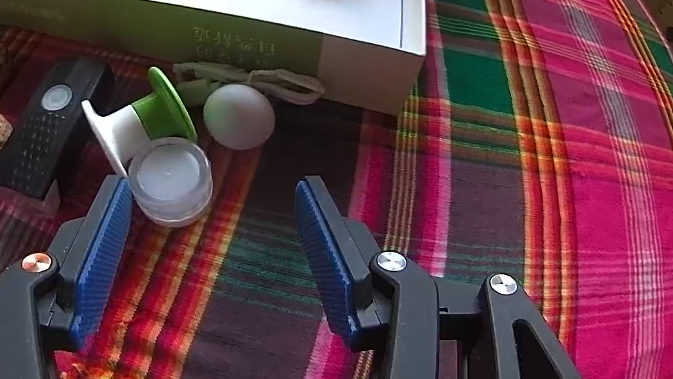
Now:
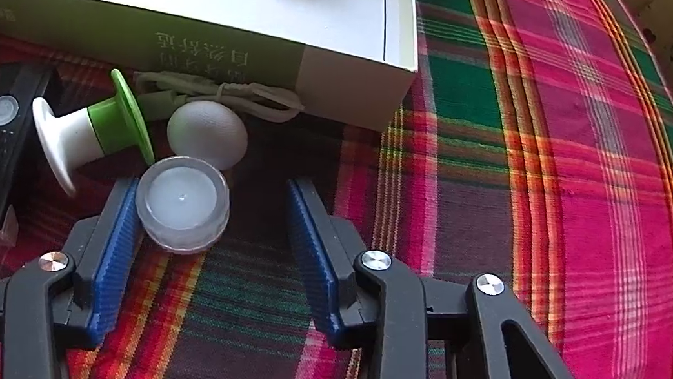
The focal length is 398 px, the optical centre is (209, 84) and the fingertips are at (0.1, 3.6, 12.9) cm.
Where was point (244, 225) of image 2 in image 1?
[270, 196]
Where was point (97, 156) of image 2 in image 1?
[142, 138]
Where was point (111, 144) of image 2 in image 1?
[155, 128]
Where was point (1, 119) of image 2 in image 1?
[55, 104]
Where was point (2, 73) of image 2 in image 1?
[58, 65]
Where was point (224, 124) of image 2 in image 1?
[253, 106]
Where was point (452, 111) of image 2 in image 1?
[465, 98]
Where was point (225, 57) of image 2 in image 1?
[254, 48]
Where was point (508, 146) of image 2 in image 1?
[519, 130]
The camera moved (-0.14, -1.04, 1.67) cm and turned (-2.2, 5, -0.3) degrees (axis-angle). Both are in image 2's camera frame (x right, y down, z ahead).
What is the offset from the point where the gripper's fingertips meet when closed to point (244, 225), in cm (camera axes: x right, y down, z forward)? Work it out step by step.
In image 1: (270, 196)
Lens distortion: small
Without the rotation = (270, 196) rotated by (2.2, -5, 0.3) degrees = (234, 179)
Parallax in y = 179 - 225 = -46 px
Pixels from centre = 179 - 84 = 95 px
Depth = (focal length * move down - pixels from centre * move ahead) / parallax = (398 * (-1.04) - 95 * 1.67) / (-46) = (-413.92 - 158.65) / (-46) = -572.57 / (-46) = 12.4 cm
Right of the camera ≈ 1.2 cm
Down from the camera ≈ 4.6 cm
Offset = (right, down, depth) - fingertips = (1.2, 4.6, 12.4) - (0.1, 3.6, 12.9) = (1.1, 1.0, -0.5) cm
Between the fingers? yes
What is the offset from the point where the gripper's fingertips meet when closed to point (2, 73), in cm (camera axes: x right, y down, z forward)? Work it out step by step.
In image 1: (58, 65)
Lens distortion: significant, but it mostly cancels in the depth
Without the rotation = (58, 65) rotated by (2.2, -5, 0.3) degrees = (16, 48)
Parallax in y = 48 - 73 = -25 px
Pixels from centre = 48 - 84 = -36 px
Depth = (focal length * move down - pixels from centre * move ahead) / parallax = (398 * (-1.04) - (-36) * 1.67) / (-25) = (-413.92 - (-60.12)) / (-25) = -353.8 / (-25) = 14.2 cm
Right of the camera ≈ -8.2 cm
Down from the camera ≈ -0.5 cm
Offset = (right, down, depth) - fingertips = (-8.2, -0.5, 14.2) - (0.1, 3.6, 12.9) = (-8.3, -4.1, 1.3) cm
Between the fingers? no
